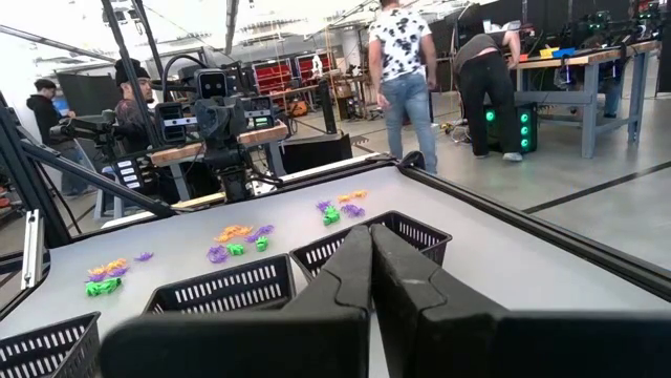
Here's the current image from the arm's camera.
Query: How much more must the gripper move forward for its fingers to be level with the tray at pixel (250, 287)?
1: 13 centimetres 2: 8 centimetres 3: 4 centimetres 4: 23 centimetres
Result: 4
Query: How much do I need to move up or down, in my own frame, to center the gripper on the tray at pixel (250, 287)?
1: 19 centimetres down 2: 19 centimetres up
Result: 1
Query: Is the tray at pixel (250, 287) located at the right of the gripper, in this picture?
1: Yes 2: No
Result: 2
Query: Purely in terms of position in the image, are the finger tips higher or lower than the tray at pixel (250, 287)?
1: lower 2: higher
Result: 2
